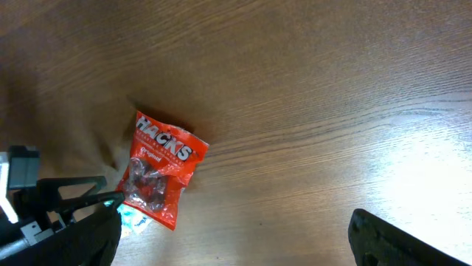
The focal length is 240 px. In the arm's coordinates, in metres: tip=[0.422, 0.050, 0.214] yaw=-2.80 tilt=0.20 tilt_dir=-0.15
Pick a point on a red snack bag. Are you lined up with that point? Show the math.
Red snack bag: pixel (167, 152)
Where the gripper would land: (266, 103)
Gap right in the picture ≈ -0.126 m
Gap up in the picture ≈ -0.067 m
Picture right, in the arm's axes = (cos(yaw), sin(yaw)) = (cos(-2.80), sin(-2.80)) = (-0.942, -0.335)
Picture up, in the arm's axes = (-sin(yaw), cos(yaw)) = (0.335, -0.942)
Move = gap right × picture right + gap up × picture up = -0.126 × (-0.942, -0.335) + (-0.067) × (0.335, -0.942) = (0.096, 0.105) m
Target = tip + move = (0.422, 0.050) + (0.096, 0.105) = (0.518, 0.155) m
Length of the move = √(0.096² + 0.105²) = 0.142 m
Lined up (within 0.02 m)? 0.142 ≥ 0.02, so no
